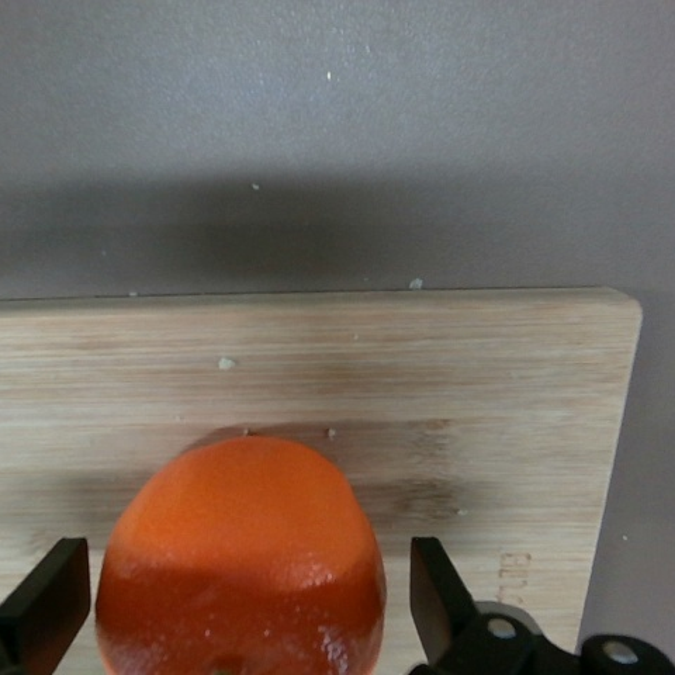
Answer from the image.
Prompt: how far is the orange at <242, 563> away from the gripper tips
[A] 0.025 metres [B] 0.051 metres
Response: B

